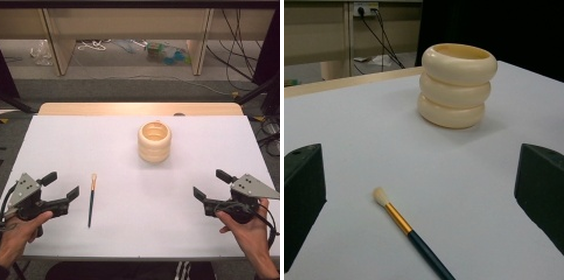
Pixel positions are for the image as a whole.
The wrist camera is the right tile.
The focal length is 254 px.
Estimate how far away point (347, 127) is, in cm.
35.1
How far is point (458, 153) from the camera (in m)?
0.321
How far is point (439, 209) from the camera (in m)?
0.242
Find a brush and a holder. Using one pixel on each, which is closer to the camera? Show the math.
Brush: at (410, 232), depth ≈ 21.0 cm
Holder: at (457, 85), depth ≈ 32.8 cm
Compare the depths: 21.0 < 32.8
Closer: brush
